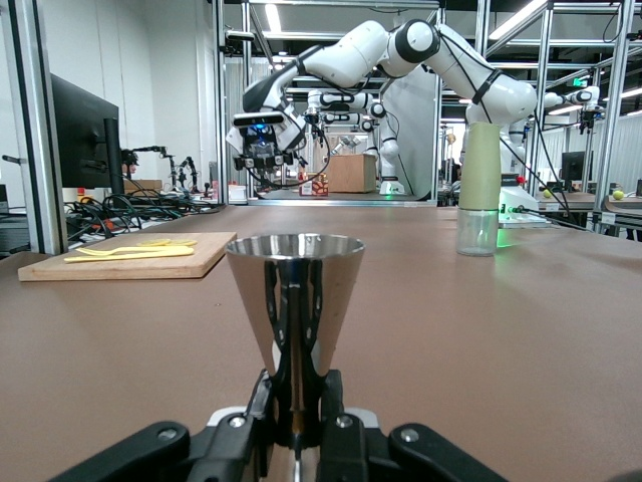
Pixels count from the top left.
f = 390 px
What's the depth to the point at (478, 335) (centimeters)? About 34.6 centimeters.
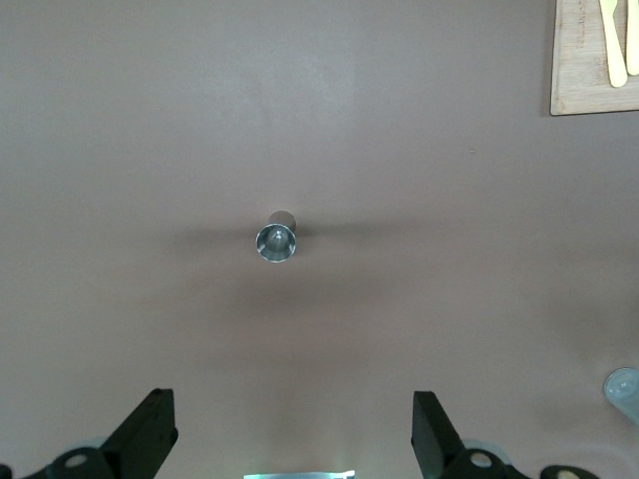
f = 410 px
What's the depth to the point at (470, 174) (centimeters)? About 59.1 centimeters.
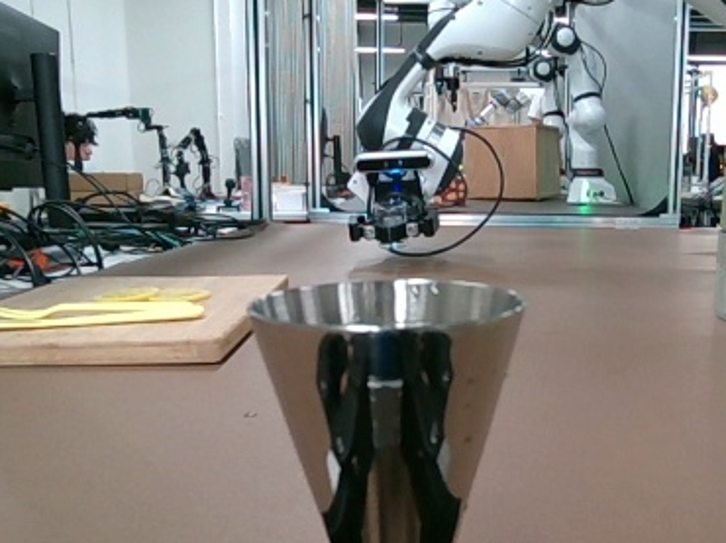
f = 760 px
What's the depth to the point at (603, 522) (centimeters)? About 29.0 centimeters.
